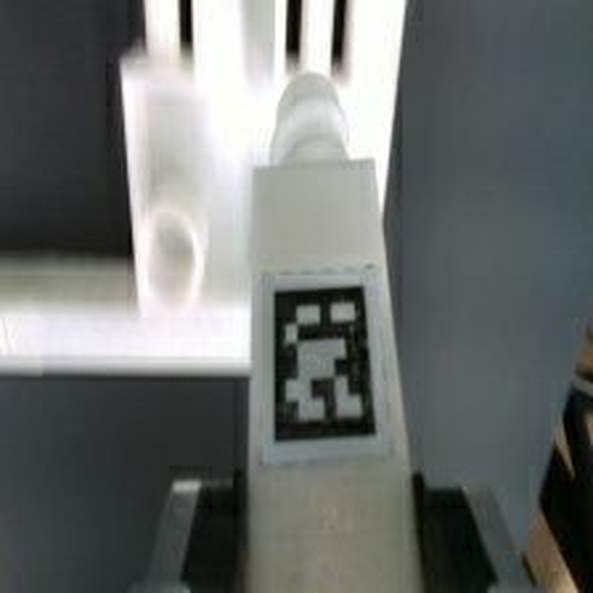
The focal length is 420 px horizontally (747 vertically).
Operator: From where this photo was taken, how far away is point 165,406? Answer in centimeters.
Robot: It's 27.2 cm away.
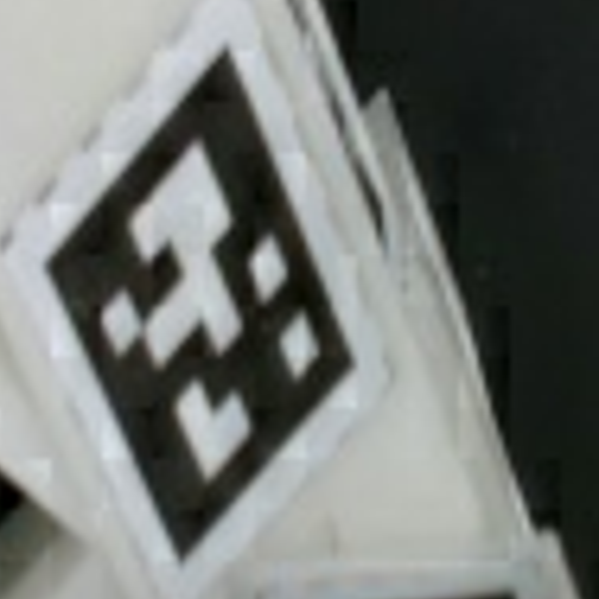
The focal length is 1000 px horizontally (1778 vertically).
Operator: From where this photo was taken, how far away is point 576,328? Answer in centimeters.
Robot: It's 19.3 cm away.
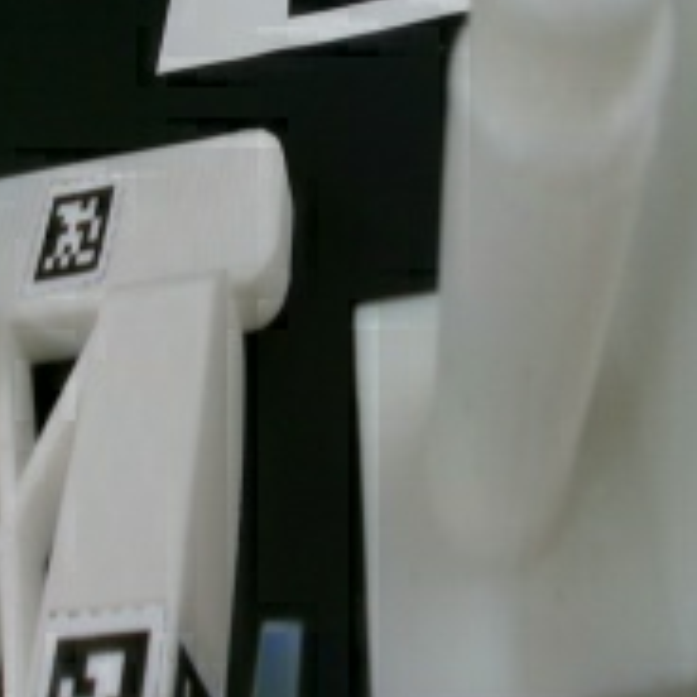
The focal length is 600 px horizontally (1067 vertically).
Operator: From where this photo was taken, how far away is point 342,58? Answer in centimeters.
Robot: It's 21.9 cm away.
